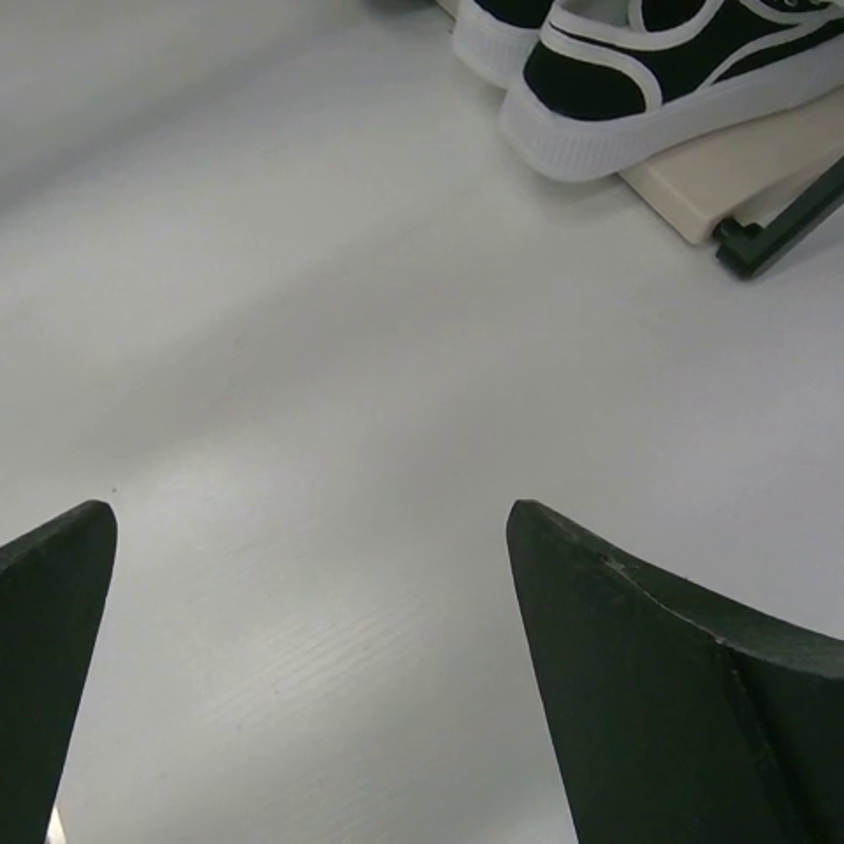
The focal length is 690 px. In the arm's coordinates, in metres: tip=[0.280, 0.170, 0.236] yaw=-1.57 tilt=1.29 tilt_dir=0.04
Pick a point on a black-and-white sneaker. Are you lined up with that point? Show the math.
Black-and-white sneaker: pixel (605, 95)
Spot straight below the gripper: (381, 642)
Error right in the image: about 0.132 m
Error up in the image: about 0.256 m
Image right, in the arm's axes = (cos(yaw), sin(yaw)) = (cos(-1.57), sin(-1.57)) = (0.001, -1.000)
Image up, in the arm's axes = (-sin(yaw), cos(yaw)) = (1.000, 0.001)
Move = error right * image right + error up * image up = 0.132 * (0.001, -1.000) + 0.256 * (1.000, 0.001) = (0.256, -0.132) m
New position = tip + move = (0.280, 0.170) + (0.256, -0.132) = (0.536, 0.038) m
Distance to move = sqrt(0.256^2 + (-0.132)^2) = 0.288 m
Lined up (within 0.02 m)? 0.288 >= 0.02, so no
